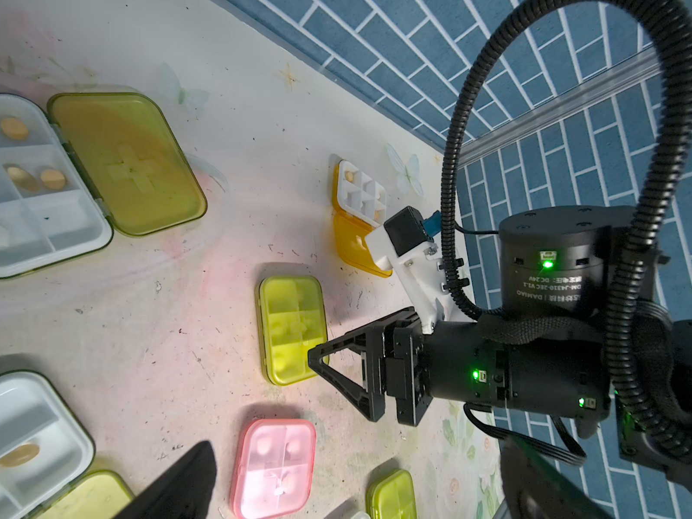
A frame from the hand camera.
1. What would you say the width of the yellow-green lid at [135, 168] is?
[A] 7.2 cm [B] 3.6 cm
[A] 7.2 cm
